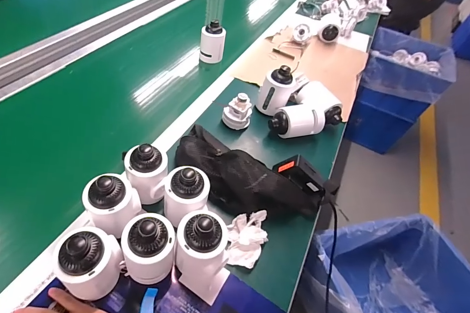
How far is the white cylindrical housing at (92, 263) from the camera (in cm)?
38.7
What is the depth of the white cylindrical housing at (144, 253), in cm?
41.1
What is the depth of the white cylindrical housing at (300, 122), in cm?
66.7
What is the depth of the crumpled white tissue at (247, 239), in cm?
48.5
